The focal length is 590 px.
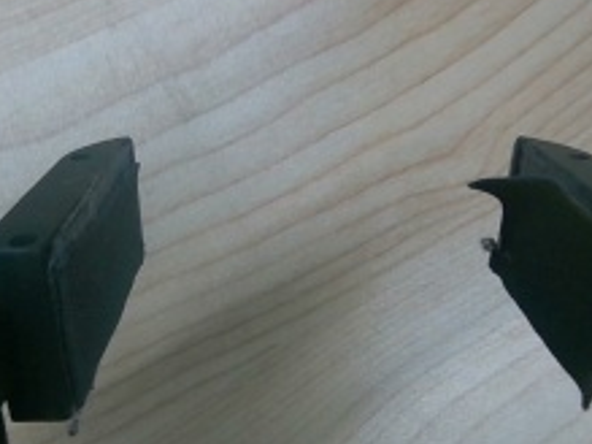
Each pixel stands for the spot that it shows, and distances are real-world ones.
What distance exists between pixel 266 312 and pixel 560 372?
0.232 feet

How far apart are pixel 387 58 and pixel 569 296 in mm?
83

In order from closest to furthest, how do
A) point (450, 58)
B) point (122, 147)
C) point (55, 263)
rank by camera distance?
point (55, 263) < point (122, 147) < point (450, 58)

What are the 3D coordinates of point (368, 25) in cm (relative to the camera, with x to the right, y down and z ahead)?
(1.9, -5.1, 15.1)

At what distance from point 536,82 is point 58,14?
12.3cm

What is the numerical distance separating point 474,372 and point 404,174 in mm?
49

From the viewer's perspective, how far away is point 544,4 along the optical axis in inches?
6.32

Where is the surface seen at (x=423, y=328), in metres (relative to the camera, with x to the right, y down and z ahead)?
(0.029, 0.024, 0.137)

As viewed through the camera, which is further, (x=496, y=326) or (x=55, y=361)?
(x=496, y=326)

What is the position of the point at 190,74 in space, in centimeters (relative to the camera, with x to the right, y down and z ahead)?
(-2.6, -3.6, 14.1)

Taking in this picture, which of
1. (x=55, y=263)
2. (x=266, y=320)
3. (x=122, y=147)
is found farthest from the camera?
(x=266, y=320)

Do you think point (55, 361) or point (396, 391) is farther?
point (396, 391)

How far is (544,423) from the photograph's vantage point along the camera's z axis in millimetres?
137

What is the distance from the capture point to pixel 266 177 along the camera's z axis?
0.139m

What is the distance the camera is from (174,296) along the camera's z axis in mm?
130

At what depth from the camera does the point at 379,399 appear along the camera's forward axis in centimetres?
13.2

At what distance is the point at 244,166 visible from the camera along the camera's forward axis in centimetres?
13.8

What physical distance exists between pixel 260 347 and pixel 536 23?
0.114 m

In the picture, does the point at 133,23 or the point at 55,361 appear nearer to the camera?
the point at 55,361

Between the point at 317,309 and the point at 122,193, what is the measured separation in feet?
0.184

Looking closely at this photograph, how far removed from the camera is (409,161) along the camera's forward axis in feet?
0.476

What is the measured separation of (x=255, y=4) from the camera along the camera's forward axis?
0.148 meters

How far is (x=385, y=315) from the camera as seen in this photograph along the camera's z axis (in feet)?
0.447
